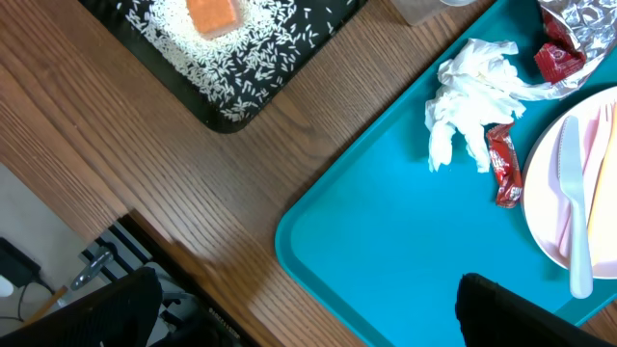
Input: Across the image, toward the black tray located at (191,96), which way does the teal tray located at (395,226) need to go? Left or right?
Output: Left
Input: Picture-wise, does getting the black tray located at (191,96) to the teal tray located at (395,226) require moving it down or up?
Output: Down
